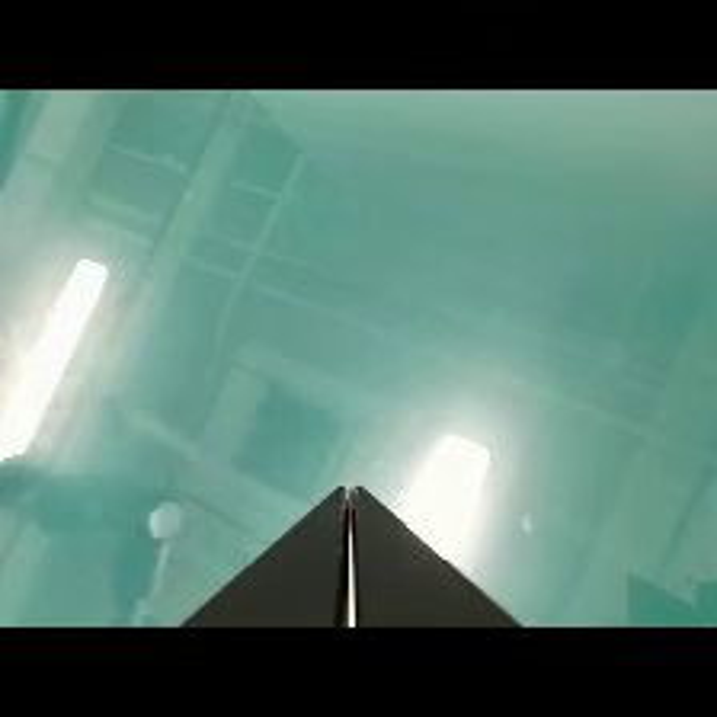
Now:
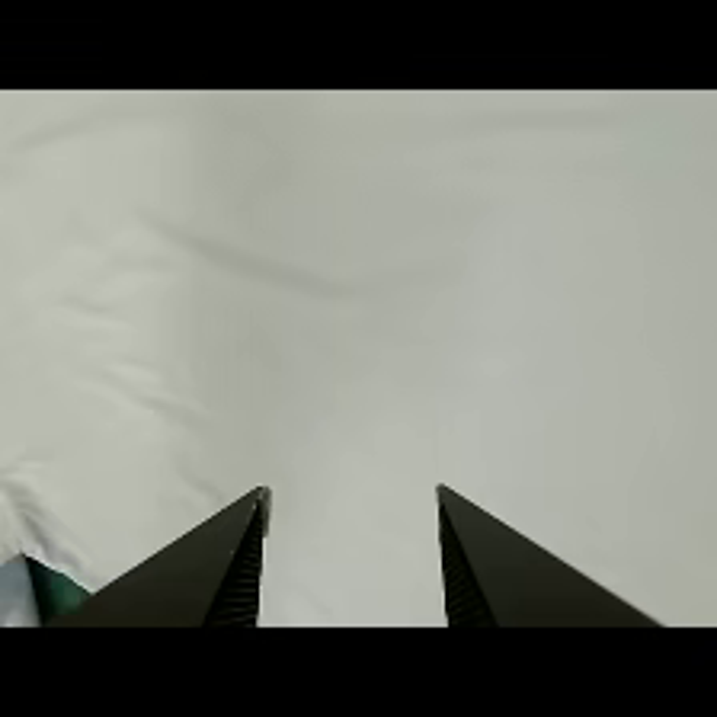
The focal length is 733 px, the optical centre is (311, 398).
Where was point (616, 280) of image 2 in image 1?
out of view
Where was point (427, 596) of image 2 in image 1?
out of view
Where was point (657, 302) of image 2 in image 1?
out of view
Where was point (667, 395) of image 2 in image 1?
out of view
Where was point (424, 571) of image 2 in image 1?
out of view
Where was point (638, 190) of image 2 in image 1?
out of view
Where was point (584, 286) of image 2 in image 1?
out of view
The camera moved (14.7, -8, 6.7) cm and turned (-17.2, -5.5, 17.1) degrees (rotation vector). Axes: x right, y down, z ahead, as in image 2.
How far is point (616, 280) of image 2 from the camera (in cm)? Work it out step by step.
Match in image 1: out of view, so can't triangulate
Depth by eye ~ 31.2 cm
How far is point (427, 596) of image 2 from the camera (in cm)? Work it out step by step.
Match in image 1: out of view, so can't triangulate
Depth by eye ~ 39.1 cm
